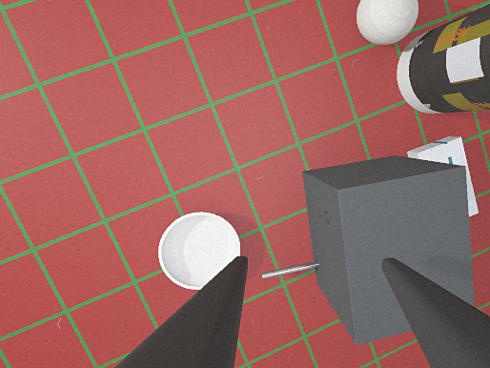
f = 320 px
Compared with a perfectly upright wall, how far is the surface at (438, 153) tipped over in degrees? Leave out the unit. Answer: 89
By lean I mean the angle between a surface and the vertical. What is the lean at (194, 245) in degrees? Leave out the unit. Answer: 90
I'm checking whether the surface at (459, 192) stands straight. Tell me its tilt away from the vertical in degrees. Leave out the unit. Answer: 90
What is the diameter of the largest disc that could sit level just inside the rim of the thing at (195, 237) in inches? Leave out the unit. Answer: 1.9
